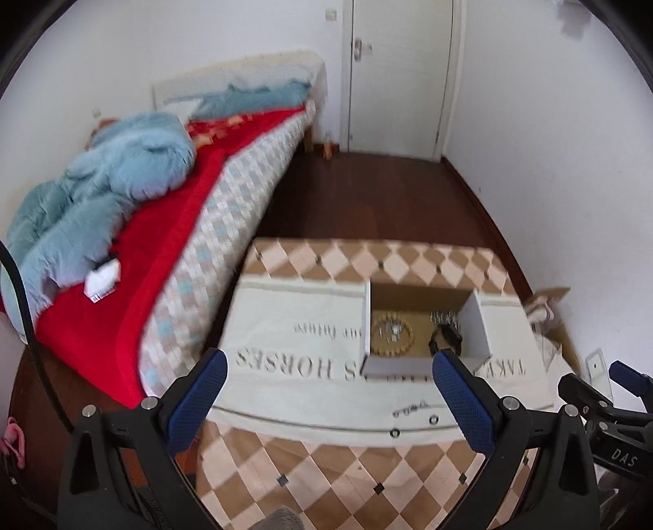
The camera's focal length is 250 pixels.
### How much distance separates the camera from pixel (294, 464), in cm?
24.7

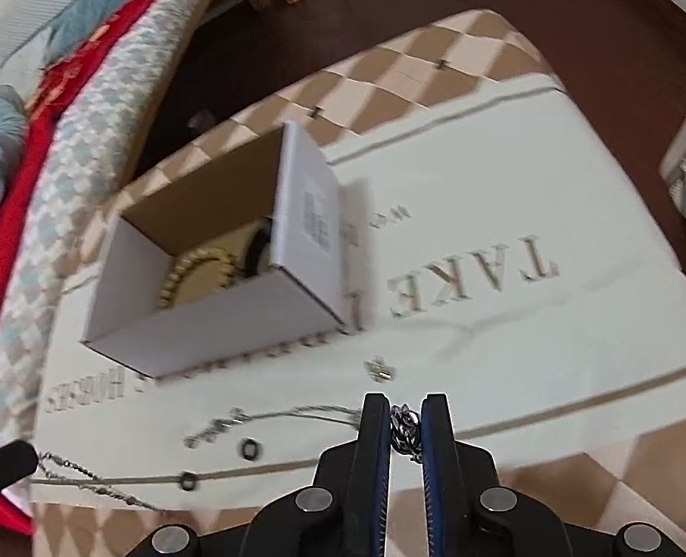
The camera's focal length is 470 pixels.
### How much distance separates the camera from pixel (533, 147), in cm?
28.0

